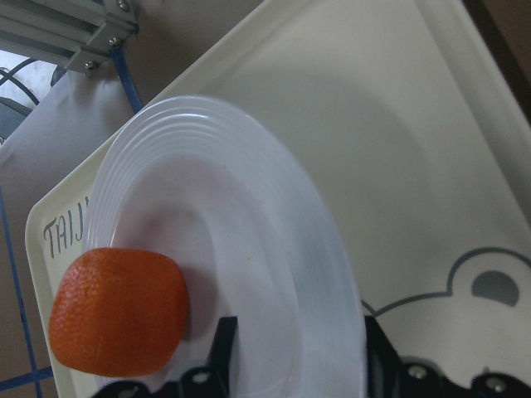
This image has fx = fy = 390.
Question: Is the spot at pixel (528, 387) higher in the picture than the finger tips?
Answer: No

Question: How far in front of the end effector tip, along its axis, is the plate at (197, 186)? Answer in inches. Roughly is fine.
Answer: ~3 inches

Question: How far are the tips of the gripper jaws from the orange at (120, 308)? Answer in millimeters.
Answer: ~94 millimeters

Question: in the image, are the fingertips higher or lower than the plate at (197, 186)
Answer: Lower

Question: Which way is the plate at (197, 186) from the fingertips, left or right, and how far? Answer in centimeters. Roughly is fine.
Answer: Left: 5 centimeters

